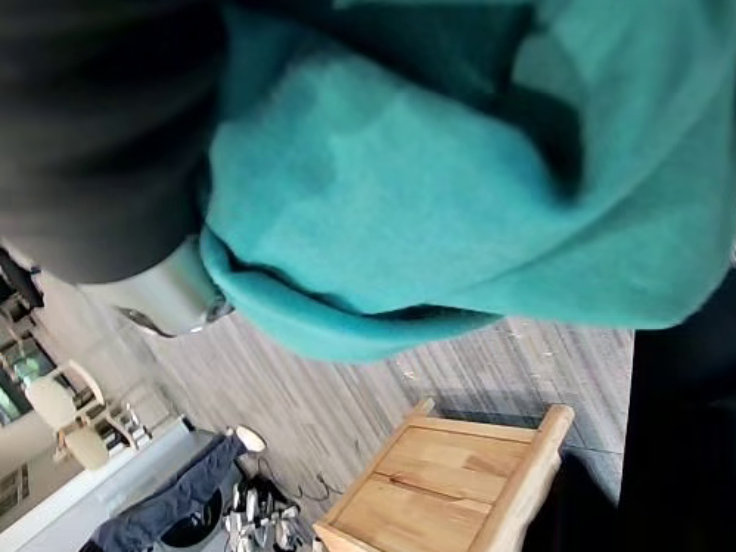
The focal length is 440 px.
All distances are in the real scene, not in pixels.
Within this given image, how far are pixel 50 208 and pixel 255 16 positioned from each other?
46 mm

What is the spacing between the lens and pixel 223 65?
0.07 meters

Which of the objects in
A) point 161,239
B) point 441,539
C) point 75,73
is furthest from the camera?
point 441,539

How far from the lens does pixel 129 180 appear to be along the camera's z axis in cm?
7.1

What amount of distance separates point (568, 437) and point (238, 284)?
3.648ft

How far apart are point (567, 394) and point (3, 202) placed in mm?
1073

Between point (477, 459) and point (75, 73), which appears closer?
point (75, 73)

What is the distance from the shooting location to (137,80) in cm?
6.1

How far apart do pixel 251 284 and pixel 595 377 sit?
0.99 metres

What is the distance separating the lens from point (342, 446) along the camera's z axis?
169.7 cm

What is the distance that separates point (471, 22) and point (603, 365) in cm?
96.1

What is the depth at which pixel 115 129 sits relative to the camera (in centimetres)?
6.2

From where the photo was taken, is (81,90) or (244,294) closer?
(81,90)

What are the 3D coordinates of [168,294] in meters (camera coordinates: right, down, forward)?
(-0.048, 0.004, 0.103)

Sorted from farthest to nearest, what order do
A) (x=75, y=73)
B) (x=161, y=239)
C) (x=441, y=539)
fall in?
(x=441, y=539) > (x=161, y=239) > (x=75, y=73)

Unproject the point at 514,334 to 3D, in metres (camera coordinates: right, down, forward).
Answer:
(0.314, 0.127, 0.998)

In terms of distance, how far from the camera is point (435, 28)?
0.09m

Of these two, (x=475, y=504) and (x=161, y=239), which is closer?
(x=161, y=239)

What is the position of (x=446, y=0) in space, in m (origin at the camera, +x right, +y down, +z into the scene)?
(0.012, -0.044, 0.073)

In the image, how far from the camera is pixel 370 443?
1565mm

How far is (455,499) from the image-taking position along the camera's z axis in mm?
981

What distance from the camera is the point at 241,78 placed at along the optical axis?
0.09 meters
